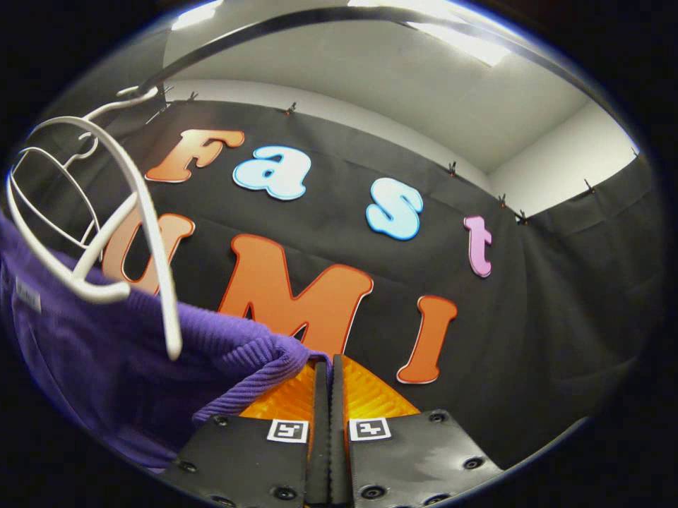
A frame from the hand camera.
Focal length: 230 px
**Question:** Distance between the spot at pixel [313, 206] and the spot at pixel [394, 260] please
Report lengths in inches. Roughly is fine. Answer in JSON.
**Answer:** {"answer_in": 11}

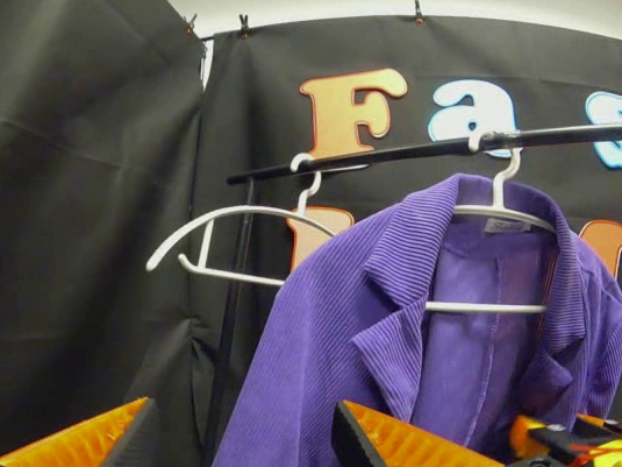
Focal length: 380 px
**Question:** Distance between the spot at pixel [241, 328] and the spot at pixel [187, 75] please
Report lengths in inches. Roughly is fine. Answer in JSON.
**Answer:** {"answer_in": 36}

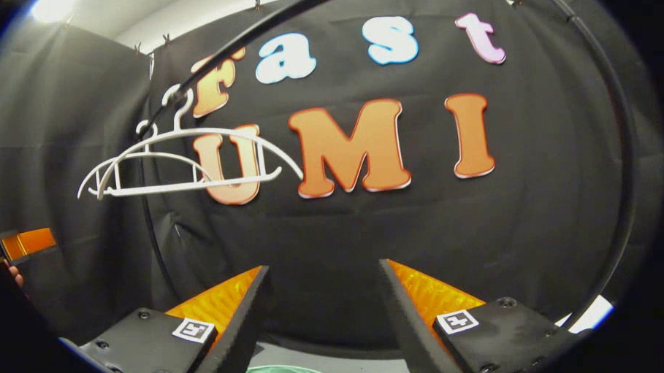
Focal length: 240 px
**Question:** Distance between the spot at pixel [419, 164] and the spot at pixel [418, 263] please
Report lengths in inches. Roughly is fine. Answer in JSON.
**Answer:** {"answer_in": 15}

